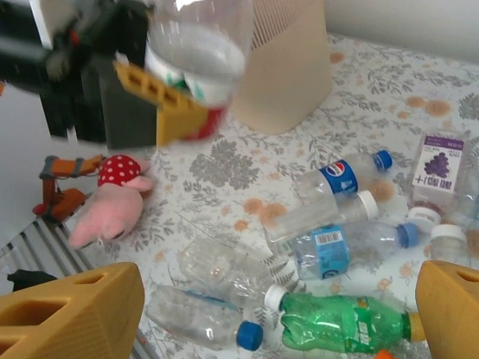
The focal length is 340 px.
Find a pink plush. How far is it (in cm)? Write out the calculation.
Pixel: (108, 215)
Opposite edges: (90, 196), (139, 217)
Size in the image = sqrt((139 - 90)^2 + (217 - 196)^2) = 53 px
Actual size: about 9.1 cm
Depth = focal length * actual size / size in the image = 340 * 9.1 / 53 = 58.4 cm
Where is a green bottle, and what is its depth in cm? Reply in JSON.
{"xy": [337, 323], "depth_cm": 37.4}
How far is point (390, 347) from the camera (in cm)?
37.4
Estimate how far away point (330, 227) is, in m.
0.438
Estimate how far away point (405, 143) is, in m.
0.567
